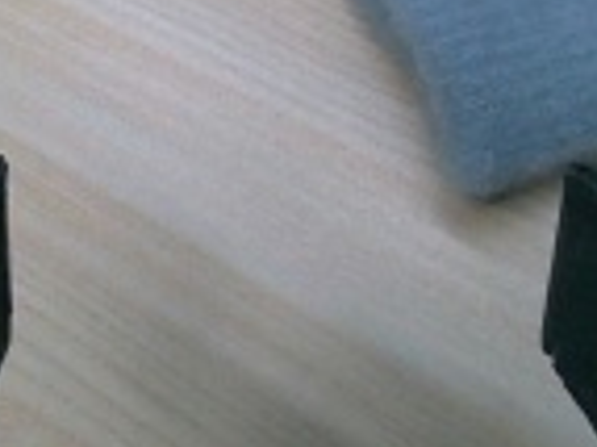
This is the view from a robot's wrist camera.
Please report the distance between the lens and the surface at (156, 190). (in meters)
0.150 meters, roughly.
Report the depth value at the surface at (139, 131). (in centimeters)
Estimated at 15.5 centimeters.
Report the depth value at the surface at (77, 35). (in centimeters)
16.5 centimeters from the camera.
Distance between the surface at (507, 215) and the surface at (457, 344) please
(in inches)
Roughly 0.9 inches.
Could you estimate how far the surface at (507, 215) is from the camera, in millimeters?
Around 142 millimeters.
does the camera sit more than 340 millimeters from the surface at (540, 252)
No
